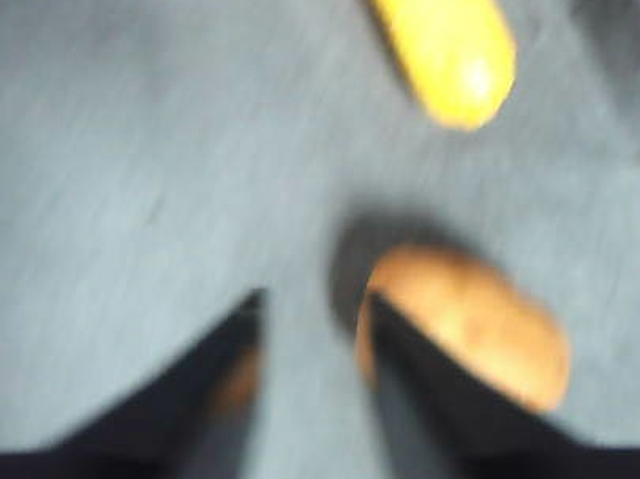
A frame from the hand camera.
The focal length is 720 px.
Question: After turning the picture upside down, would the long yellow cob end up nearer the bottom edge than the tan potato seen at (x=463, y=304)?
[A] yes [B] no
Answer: [A]

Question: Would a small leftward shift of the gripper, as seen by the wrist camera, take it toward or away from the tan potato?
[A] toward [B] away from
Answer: [B]

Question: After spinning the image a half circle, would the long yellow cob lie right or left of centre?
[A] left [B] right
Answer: [A]

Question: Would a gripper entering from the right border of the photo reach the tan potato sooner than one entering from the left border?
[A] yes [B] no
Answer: [A]

